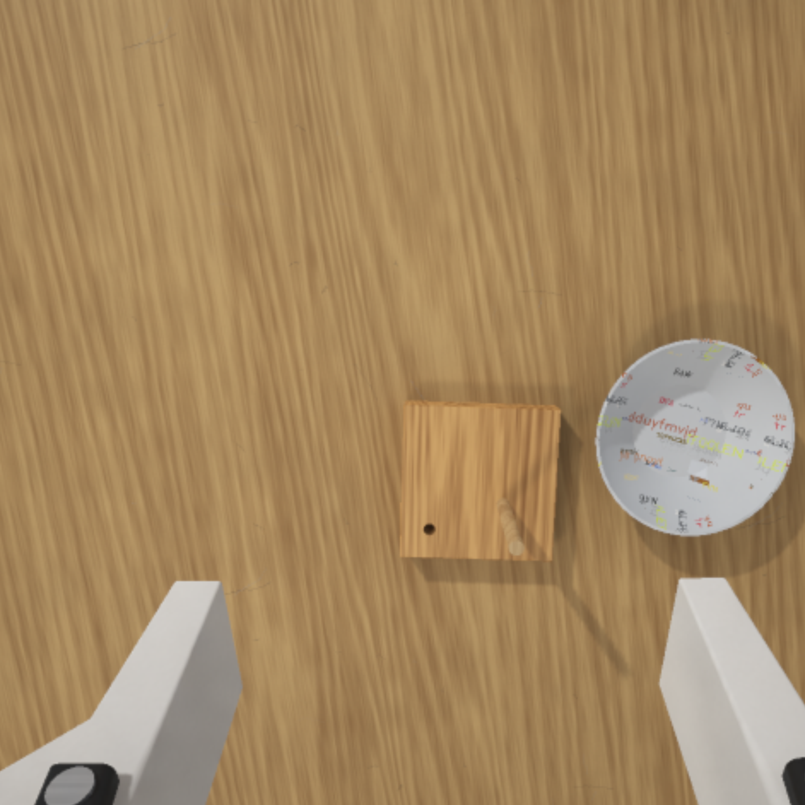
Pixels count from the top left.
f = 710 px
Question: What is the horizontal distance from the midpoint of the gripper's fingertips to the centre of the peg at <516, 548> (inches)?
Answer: 2.3

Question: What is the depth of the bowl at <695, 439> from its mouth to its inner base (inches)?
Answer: 0.9

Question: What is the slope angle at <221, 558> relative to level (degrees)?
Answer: 0

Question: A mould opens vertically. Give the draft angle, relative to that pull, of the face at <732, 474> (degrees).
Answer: 46

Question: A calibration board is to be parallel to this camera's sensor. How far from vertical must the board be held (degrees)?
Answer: 82

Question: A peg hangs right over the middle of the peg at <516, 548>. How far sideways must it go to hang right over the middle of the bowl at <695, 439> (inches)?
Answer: 3.9

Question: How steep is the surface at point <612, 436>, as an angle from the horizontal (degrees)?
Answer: 46

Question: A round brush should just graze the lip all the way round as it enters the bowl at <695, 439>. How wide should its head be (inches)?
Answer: 3.7

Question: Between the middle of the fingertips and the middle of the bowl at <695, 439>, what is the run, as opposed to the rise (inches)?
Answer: 4.9

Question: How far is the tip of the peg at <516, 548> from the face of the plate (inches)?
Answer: 2.6

